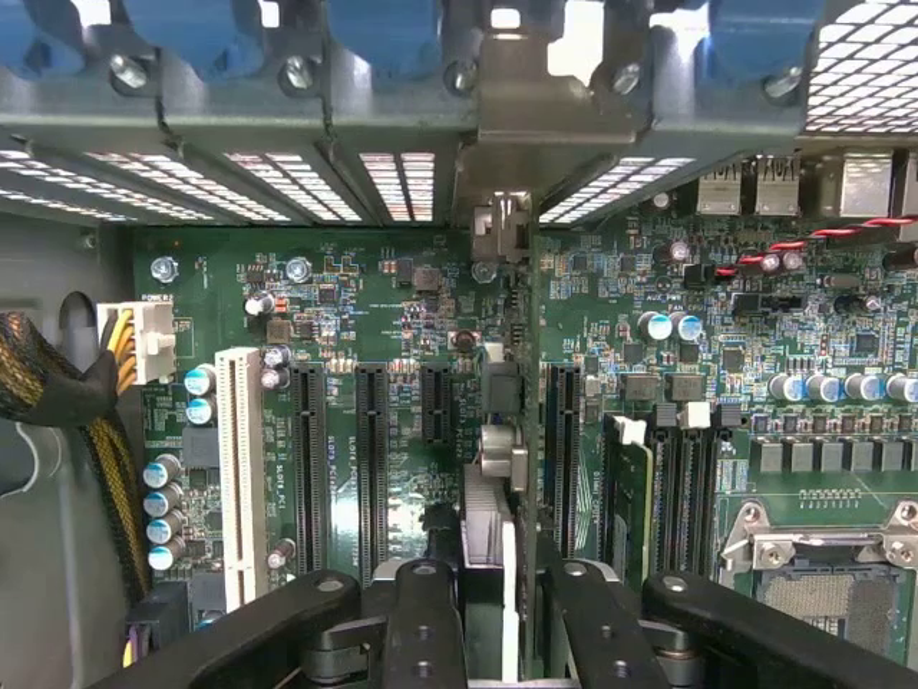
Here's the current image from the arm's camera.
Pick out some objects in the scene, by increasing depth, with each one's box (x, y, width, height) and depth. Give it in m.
white power connector: [98, 301, 78, 84]; 0.163 m
white PCI slot: [215, 347, 53, 264]; 0.168 m
silver capacitor: [244, 291, 31, 26]; 0.169 m
green motherboard: [135, 214, 783, 448]; 0.169 m
silver capacitor: [261, 369, 30, 21]; 0.171 m
silver capacitor: [262, 344, 29, 25]; 0.171 m
silver capacitor: [142, 454, 39, 35]; 0.176 m
silver capacitor: [143, 482, 39, 36]; 0.177 m
silver capacitor: [146, 510, 39, 35]; 0.177 m
black expansion slot: [420, 363, 33, 81]; 0.177 m
silver capacitor: [148, 537, 37, 34]; 0.177 m
black expansion slot: [291, 365, 39, 209]; 0.178 m
silver capacitor: [638, 311, 35, 32]; 0.178 m
black expansion slot: [545, 365, 36, 193]; 0.180 m
black expansion slot: [354, 363, 35, 224]; 0.180 m
silver capacitor: [769, 373, 36, 29]; 0.181 m
silver capacitor: [267, 538, 28, 32]; 0.181 m
silver capacitor: [806, 373, 36, 30]; 0.182 m
silver capacitor: [845, 373, 39, 29]; 0.182 m
silver capacitor: [886, 375, 32, 28]; 0.184 m

